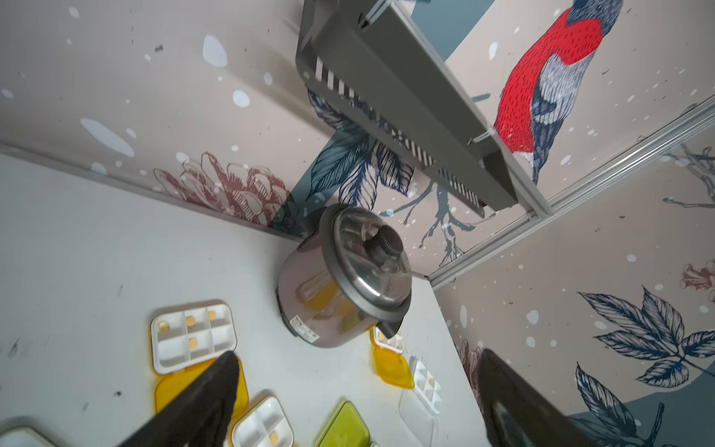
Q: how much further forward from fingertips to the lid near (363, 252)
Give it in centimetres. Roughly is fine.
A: 25 cm.
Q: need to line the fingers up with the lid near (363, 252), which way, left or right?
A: Right.
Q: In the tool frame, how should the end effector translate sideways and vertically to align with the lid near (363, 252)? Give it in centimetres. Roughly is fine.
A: 1 cm to the right and 12 cm down.
